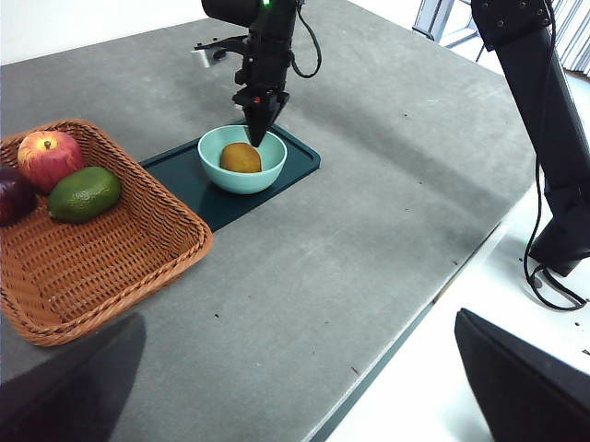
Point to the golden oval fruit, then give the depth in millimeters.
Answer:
(240, 157), 571 millimeters

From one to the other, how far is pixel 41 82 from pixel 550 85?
0.757 m

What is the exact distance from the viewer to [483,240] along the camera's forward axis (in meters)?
0.604

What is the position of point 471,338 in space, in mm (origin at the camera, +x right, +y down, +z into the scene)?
(44, 31, 110)

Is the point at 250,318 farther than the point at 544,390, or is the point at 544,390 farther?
the point at 250,318

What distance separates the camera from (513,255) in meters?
0.585

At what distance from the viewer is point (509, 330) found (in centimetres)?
50.0

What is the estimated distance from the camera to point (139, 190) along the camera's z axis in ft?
1.655

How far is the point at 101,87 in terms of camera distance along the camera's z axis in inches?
28.49

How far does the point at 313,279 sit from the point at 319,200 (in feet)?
0.470

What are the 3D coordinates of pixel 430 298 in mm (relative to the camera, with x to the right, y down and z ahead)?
(159, 96, 519)

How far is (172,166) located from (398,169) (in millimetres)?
356

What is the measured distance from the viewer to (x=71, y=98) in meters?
0.690

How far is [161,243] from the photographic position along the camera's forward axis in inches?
19.60

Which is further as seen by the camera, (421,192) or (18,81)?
(18,81)

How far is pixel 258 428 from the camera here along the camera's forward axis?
386 millimetres

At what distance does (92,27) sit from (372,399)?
2.692 ft

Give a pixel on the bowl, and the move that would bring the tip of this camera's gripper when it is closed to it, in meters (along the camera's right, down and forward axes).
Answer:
(215,151), offset (-0.125, -0.130, 0.477)

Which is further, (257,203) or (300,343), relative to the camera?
(257,203)
